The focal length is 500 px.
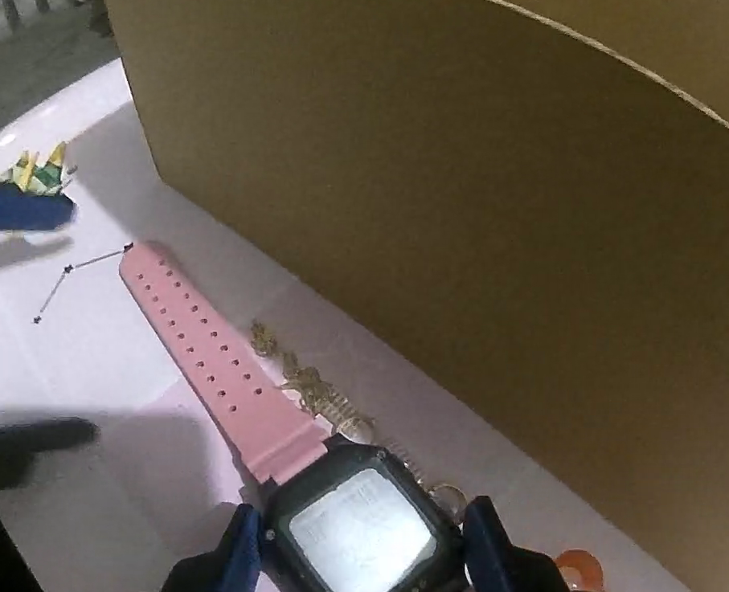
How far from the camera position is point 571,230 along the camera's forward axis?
74 millimetres

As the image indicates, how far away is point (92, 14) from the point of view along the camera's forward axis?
1619 mm

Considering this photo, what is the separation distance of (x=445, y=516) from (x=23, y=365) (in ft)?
0.499

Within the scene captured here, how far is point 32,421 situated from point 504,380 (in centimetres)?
14.9

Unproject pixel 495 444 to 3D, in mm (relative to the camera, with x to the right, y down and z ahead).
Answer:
(39, 42, 136)

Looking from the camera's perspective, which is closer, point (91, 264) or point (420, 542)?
point (420, 542)

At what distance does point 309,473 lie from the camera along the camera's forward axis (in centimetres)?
11.5

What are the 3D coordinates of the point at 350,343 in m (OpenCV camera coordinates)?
(-0.005, 0.015, 0.155)

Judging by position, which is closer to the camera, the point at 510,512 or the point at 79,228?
the point at 510,512

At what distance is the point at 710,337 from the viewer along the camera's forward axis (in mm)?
64

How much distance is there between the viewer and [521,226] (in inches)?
3.21

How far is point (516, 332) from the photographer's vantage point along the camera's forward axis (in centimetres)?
10.2

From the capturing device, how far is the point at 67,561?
4.35 inches

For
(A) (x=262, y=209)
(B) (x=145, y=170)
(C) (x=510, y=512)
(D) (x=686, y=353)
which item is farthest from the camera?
(B) (x=145, y=170)

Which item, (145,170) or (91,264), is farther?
(145,170)

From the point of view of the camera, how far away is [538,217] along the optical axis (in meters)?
0.077

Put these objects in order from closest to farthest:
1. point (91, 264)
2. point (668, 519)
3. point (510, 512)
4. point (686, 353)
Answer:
1. point (686, 353)
2. point (668, 519)
3. point (510, 512)
4. point (91, 264)

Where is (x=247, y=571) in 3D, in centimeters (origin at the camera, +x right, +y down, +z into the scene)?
(-2.5, 5.8, 9.1)

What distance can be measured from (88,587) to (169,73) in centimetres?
15.2

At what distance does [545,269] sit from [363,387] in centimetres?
7.7

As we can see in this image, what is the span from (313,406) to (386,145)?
81 mm

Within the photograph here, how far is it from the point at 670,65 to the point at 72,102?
33.5 centimetres

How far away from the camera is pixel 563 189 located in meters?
0.070
